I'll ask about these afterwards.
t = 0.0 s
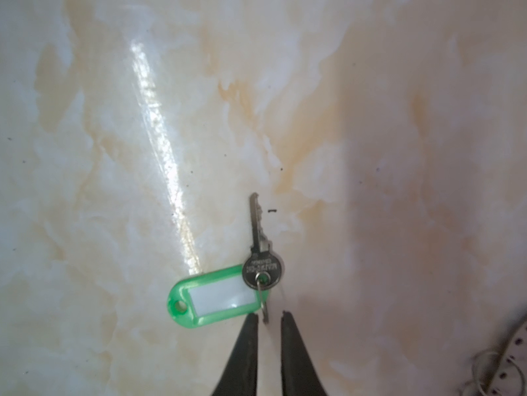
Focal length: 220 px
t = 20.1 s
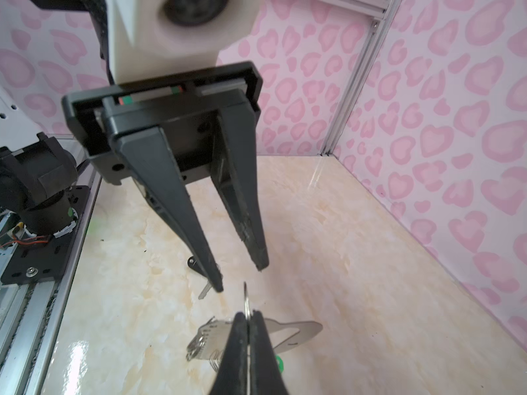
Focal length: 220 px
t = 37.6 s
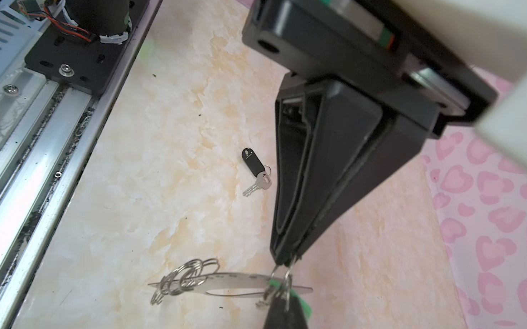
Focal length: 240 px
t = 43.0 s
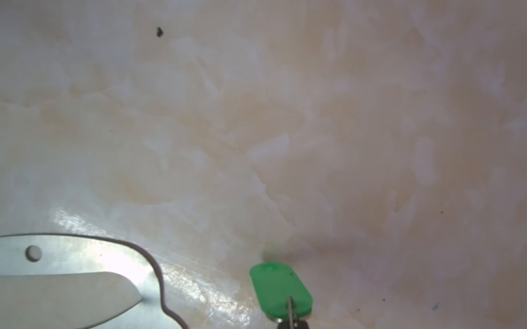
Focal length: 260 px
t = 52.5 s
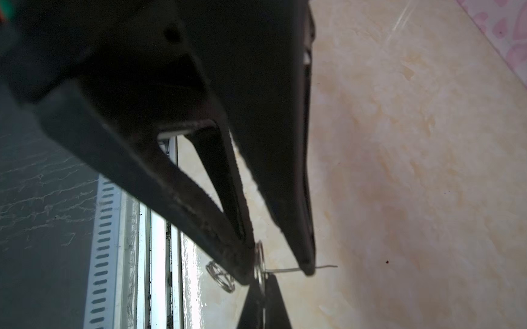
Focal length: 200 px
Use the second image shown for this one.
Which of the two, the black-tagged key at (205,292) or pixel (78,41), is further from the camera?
Pixel (78,41).

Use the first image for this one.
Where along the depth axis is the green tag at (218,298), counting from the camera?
It's 10.7 cm away.

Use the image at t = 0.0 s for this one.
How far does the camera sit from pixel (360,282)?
Pixel (360,282) sits about 10.6 cm away.

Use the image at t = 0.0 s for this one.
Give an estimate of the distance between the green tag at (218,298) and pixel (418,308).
roughly 10.0 cm

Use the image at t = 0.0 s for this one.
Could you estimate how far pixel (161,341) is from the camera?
That's 11.4 cm.

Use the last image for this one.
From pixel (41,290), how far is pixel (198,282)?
The distance is about 22.0 cm.

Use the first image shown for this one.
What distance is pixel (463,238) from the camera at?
That's 10.0 cm.

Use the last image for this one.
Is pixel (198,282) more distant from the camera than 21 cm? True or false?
True

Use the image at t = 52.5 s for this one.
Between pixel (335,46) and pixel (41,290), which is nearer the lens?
I'd say pixel (41,290).

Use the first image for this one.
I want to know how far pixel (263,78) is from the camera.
I'd estimate 8.6 cm.

